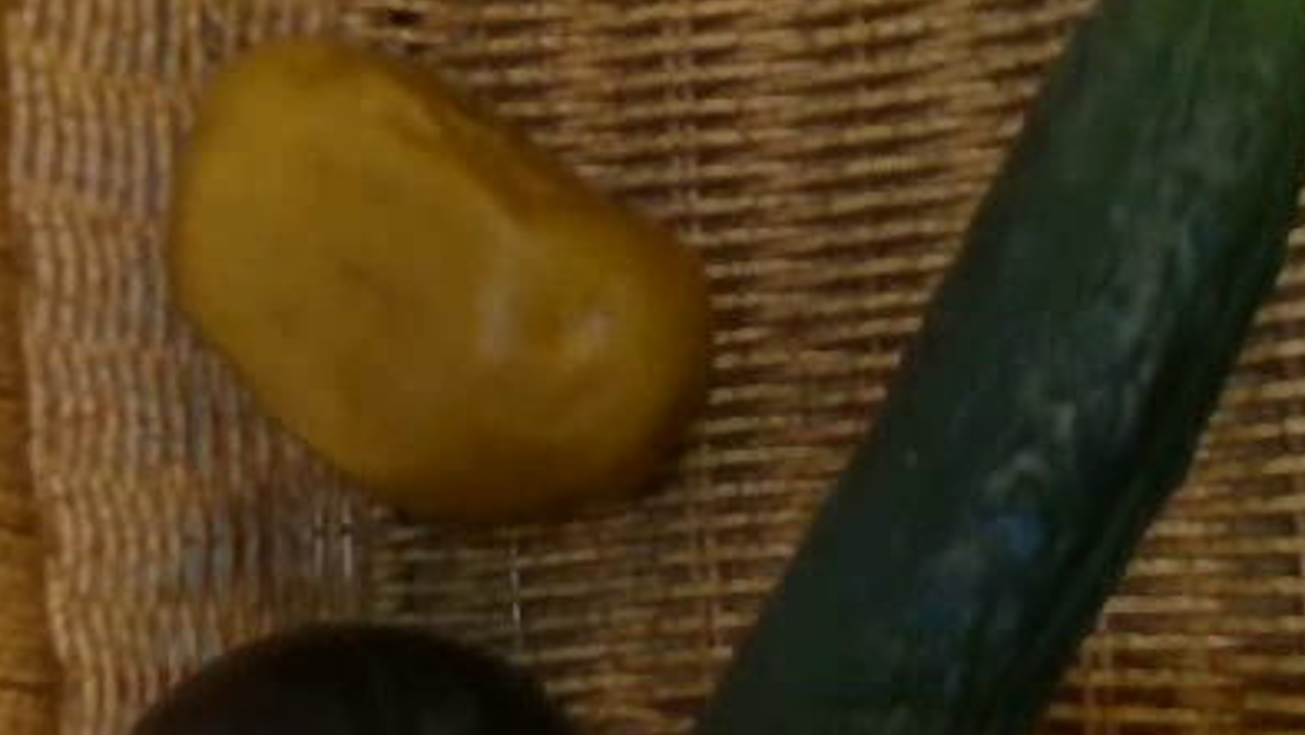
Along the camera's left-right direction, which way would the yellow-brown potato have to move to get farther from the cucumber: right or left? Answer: left
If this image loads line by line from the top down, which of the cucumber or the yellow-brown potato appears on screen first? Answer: the yellow-brown potato
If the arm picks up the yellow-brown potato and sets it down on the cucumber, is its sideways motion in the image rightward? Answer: yes
